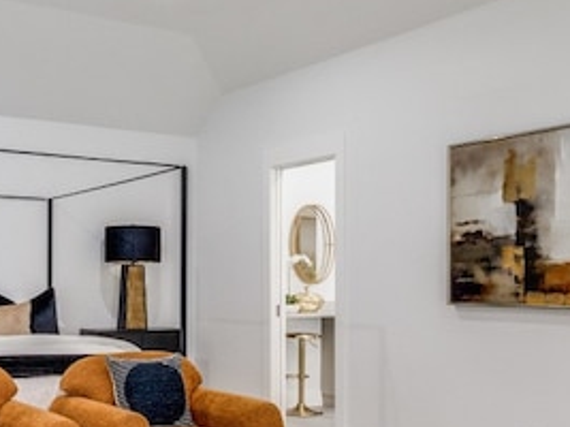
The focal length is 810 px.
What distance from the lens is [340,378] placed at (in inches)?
210

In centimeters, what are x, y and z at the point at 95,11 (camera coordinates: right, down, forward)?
(-125, -132, 533)

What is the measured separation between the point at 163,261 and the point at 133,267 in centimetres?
48

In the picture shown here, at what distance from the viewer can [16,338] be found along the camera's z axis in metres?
4.65

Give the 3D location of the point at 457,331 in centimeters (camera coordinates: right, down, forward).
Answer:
(96, 67, 467)

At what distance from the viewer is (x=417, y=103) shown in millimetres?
5026

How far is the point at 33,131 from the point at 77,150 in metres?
0.40

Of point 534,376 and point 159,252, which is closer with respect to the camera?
point 534,376

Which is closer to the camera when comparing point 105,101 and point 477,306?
point 477,306

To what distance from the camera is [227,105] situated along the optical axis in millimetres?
6520

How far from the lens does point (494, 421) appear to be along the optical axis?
14.6 ft

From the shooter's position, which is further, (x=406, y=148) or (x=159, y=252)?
(x=159, y=252)

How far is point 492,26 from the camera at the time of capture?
467 cm

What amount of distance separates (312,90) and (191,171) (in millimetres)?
1601

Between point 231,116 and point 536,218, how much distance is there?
2.87 metres

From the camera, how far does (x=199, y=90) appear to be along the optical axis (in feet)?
21.2

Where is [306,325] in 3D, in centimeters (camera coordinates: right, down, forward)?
(19, 104, 753)

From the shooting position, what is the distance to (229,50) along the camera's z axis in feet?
19.5

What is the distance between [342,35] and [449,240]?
1.51 metres

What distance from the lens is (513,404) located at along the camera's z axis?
14.3 ft

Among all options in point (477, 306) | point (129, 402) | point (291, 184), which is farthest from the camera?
point (291, 184)

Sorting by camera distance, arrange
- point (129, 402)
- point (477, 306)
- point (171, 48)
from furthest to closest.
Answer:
point (171, 48) → point (477, 306) → point (129, 402)

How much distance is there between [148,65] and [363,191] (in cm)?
195
